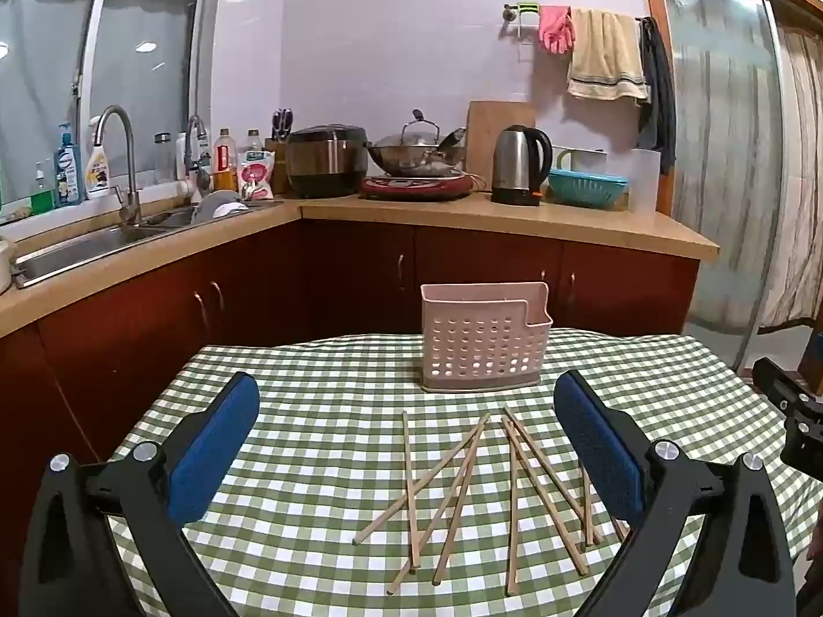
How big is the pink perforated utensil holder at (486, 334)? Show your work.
Actual span: about 15.9 cm
Edge pixels: (485, 283), (487, 391)
Span in the image = sqrt((487 - 485)^2 + (391 - 283)^2) = 108 px
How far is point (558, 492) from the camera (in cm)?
31.1
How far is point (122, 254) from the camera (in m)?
0.521
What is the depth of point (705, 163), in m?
1.165
